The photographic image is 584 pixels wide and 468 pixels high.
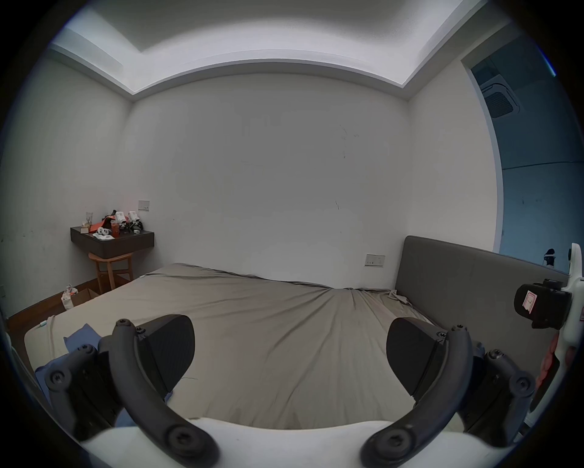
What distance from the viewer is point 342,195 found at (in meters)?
1.274

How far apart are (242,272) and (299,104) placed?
148.3 cm

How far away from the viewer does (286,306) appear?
3.171ft

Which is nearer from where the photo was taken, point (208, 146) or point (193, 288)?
point (193, 288)

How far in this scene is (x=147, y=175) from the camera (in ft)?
4.104

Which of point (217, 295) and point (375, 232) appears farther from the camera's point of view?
point (375, 232)

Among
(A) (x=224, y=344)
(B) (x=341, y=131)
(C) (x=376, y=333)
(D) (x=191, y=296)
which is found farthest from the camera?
(B) (x=341, y=131)

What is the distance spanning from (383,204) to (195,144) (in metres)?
1.686

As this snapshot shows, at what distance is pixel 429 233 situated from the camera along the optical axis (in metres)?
1.039

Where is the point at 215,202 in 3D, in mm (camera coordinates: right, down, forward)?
(-612, -261, 1287)

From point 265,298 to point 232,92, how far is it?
174.3 cm

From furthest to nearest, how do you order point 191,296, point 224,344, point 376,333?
point 191,296 → point 376,333 → point 224,344

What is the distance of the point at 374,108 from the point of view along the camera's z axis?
1.178 metres

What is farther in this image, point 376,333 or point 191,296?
point 191,296

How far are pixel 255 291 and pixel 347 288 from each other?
0.756m

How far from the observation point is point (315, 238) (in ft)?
4.310

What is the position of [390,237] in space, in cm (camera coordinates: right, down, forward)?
(82.4, 2.6, 130.4)

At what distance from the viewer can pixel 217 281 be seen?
1.137 metres

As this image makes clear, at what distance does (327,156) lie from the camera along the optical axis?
1.241 metres

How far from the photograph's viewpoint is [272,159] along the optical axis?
1.249m

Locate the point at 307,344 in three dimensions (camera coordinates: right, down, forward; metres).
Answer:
(0.065, 0.468, 0.643)

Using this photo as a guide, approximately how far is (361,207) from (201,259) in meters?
1.386

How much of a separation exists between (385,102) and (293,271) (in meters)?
1.772
